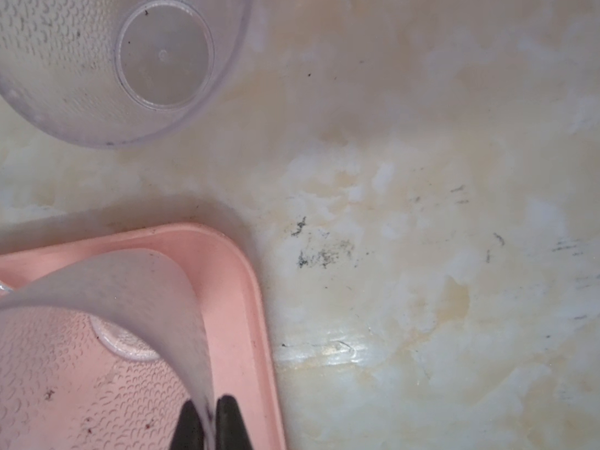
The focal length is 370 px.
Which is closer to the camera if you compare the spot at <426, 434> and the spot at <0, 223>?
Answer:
spot at <0, 223>
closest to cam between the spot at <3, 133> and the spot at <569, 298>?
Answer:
spot at <3, 133>
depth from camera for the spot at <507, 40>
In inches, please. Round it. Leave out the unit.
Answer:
7
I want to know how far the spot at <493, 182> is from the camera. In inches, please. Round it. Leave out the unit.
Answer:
7
